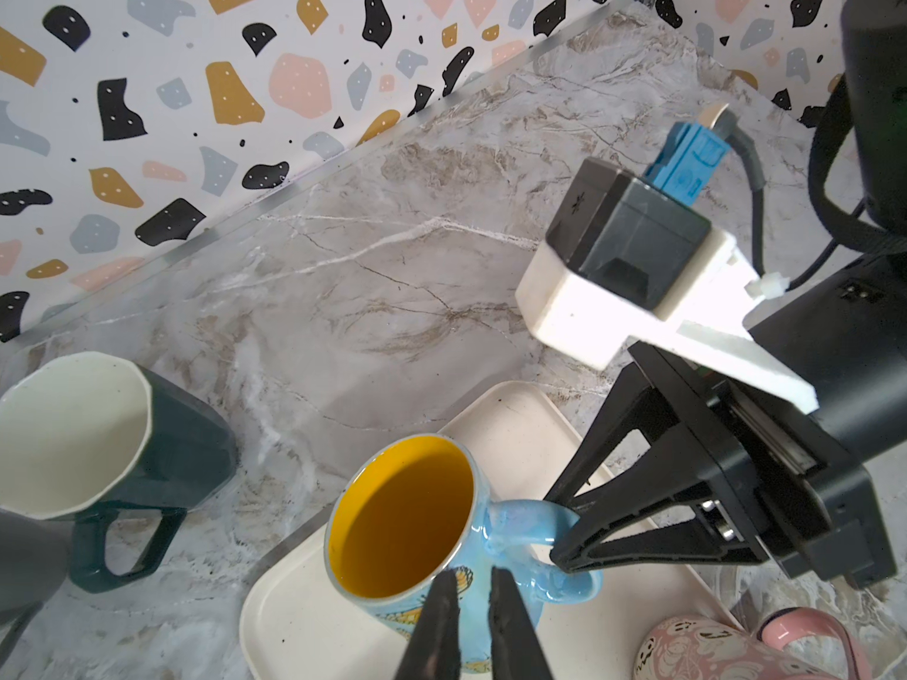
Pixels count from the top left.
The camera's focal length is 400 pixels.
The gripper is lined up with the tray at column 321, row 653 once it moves ten centimetres left and twenty centimetres down.
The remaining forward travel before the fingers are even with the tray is ten centimetres.
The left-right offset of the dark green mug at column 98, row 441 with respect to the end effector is twenty-four centimetres left.
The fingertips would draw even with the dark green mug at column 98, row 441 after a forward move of fifteen centimetres.
